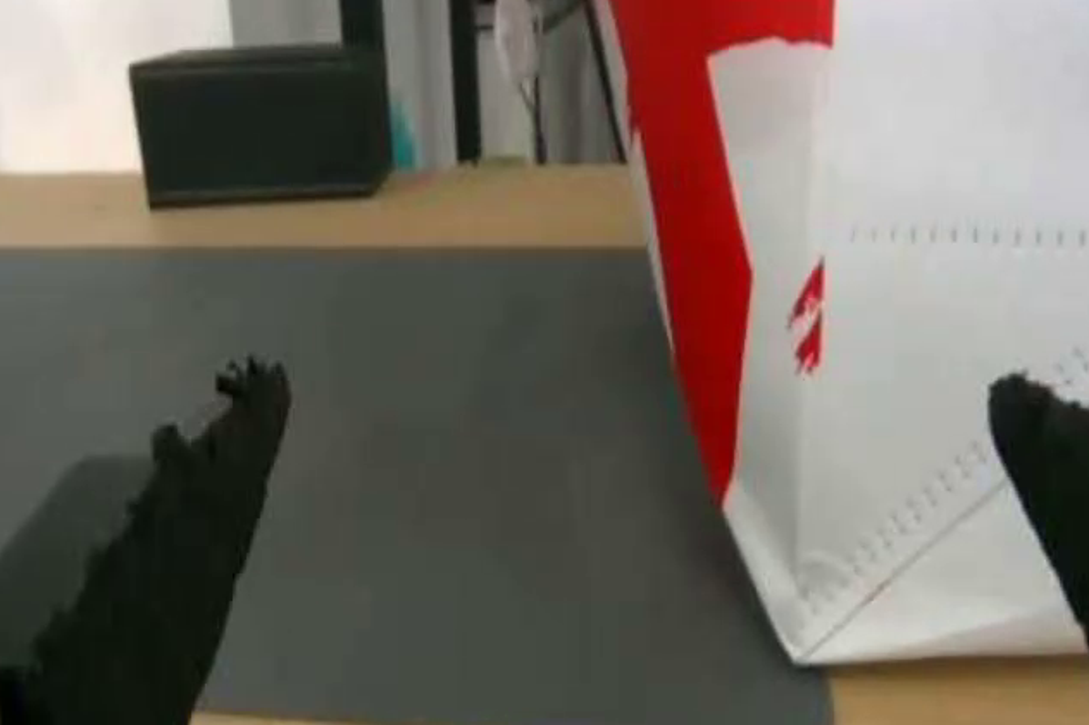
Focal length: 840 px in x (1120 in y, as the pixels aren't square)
From the black box at (267, 121) to the bag at (1008, 61) it is 66 cm.
The distance from the camera to the bag at (1008, 61) is 23 cm.
The overall length of the black box at (267, 121) works out to 22 cm.
From the viewpoint of this photo, the black box at (267, 121) is 75 cm away.
